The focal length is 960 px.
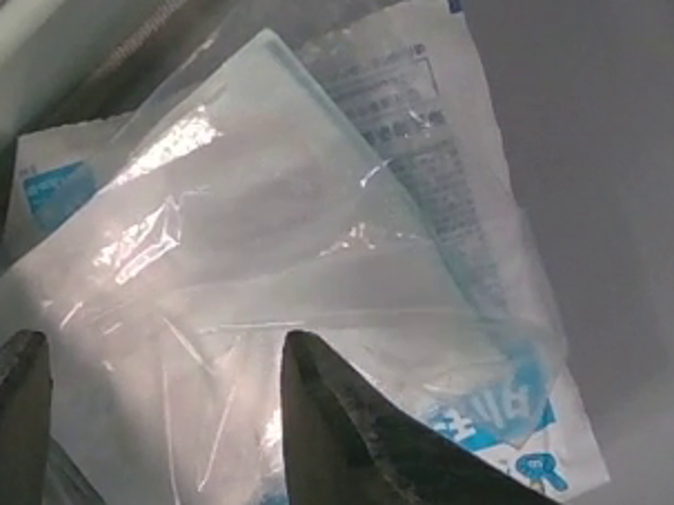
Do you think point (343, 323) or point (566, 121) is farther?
point (566, 121)

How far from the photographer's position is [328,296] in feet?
0.549

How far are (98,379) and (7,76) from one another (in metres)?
0.069

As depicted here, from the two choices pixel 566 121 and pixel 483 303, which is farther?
pixel 566 121

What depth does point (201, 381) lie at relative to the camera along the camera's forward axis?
17.6 cm

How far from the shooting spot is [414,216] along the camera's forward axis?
0.528 feet

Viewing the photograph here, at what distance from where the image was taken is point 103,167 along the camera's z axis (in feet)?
0.545

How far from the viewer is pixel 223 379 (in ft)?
0.576

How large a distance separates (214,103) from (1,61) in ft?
0.133

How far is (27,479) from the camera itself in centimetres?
11.3

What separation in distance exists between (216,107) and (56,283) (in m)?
0.047

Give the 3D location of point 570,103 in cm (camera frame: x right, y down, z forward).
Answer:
(4.3, -2.8, 18.9)

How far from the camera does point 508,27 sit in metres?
0.186

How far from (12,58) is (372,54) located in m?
0.060

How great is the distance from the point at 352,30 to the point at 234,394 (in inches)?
2.69

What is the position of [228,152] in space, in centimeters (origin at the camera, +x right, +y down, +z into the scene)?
(-1.9, -1.7, 15.9)

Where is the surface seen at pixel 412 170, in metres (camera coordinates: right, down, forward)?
(0.012, -0.014, 0.162)

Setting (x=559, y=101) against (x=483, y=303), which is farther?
(x=559, y=101)

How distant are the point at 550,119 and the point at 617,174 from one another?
0.017 meters

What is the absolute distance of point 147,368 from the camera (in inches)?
6.98

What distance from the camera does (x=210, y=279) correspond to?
16.8cm
